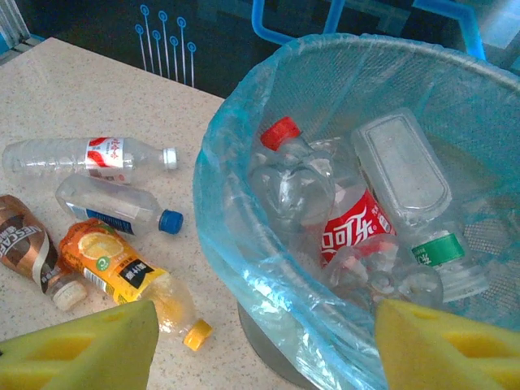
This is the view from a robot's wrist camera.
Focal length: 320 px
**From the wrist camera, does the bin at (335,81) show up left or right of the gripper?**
Right for the bin at (335,81).

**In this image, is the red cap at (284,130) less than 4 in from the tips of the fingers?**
No.

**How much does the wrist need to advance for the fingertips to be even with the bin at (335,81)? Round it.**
22 cm from the fingertips.

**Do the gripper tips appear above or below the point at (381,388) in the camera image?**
The gripper tips appear above the point at (381,388) in the camera image.

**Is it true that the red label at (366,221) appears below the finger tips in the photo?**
No.

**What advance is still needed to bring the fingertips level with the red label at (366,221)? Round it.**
Still 14 cm.

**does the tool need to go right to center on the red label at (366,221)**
Yes.

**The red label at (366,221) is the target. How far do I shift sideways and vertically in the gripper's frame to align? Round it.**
Go 8 cm right and 5 cm down.

